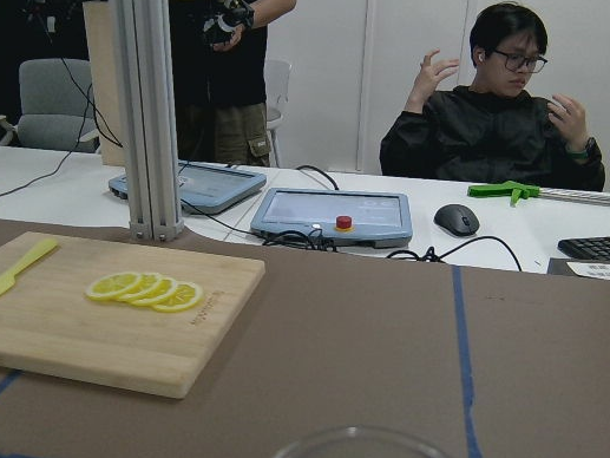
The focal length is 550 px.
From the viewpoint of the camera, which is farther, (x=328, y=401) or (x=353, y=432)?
(x=328, y=401)

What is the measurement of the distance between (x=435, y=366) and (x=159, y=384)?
0.251m

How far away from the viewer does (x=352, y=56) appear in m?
2.480

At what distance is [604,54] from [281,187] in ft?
6.023

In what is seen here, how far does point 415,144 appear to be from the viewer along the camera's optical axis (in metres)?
1.579

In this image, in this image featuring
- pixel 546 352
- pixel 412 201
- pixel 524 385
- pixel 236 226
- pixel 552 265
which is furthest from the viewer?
pixel 412 201

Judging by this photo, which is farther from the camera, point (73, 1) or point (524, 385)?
point (73, 1)

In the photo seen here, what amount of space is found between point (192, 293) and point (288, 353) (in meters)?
0.129

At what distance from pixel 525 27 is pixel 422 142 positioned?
0.413m

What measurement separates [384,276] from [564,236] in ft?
1.845

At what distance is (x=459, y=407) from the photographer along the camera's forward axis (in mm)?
461

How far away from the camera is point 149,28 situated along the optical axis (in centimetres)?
63.2

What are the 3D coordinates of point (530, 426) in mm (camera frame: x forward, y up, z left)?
(442, -161, -184)

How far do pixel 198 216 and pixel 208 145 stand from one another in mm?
708

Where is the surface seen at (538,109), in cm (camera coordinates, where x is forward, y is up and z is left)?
(159.6, 35.1, -68.4)

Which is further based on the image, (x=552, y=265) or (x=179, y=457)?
(x=552, y=265)

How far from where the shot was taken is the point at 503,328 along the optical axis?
572mm

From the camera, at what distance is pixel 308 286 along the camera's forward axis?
645 millimetres

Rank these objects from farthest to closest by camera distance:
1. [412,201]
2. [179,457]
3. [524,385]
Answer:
[412,201]
[524,385]
[179,457]

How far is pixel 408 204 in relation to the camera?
1.101 meters

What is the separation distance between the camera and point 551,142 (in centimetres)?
156.5

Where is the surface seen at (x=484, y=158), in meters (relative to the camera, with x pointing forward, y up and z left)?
(1.540, 0.199, -0.507)

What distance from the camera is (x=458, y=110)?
1604 millimetres
